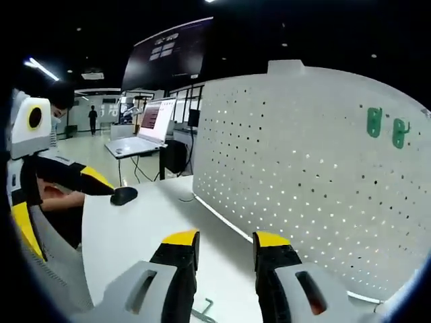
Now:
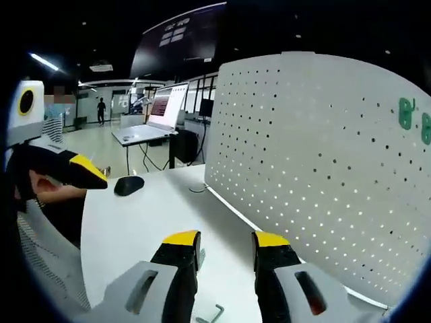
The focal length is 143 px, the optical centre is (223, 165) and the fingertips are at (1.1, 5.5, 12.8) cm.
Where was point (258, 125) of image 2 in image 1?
[244, 142]
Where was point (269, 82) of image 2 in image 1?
[254, 101]
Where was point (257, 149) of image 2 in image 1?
[243, 163]
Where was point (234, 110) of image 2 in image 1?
[221, 127]
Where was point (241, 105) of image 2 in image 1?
[228, 123]
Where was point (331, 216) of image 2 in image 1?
[317, 224]
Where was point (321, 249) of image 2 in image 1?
[310, 254]
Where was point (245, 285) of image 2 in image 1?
[236, 287]
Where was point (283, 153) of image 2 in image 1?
[270, 168]
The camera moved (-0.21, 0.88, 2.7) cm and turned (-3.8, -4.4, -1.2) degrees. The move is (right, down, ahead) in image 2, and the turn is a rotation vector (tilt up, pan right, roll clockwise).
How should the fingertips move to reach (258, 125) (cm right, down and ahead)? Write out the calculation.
Match in image 1: (244, 142)
Lens distortion: small
Without the rotation = (244, 142) rotated by (3.8, 4.4, 1.2) degrees = (256, 132)
Shift in y = 132 - 125 = 7 px, too small to triangulate
Estimated depth: about 26.5 cm
Right of the camera: about 6.7 cm
Down from the camera: about -7.7 cm
From the fingertips = (right, down, depth) - fingertips = (6.7, -7.7, 26.5) - (1.1, 5.5, 12.8) = (5.6, -13.2, 13.7) cm
If I closed now, would that point be between the fingertips? no
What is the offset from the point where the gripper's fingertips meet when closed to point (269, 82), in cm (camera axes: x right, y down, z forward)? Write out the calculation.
Match in image 1: (254, 101)
Lens distortion: too large to triangulate
Estimated depth: about 22.6 cm
Right of the camera: about 8.6 cm
Down from the camera: about -15.6 cm
From the fingertips = (right, down, depth) - fingertips = (8.6, -15.6, 22.6) - (1.1, 5.5, 12.8) = (7.5, -21.1, 9.8) cm
If I closed now, would that point be between the fingertips? no
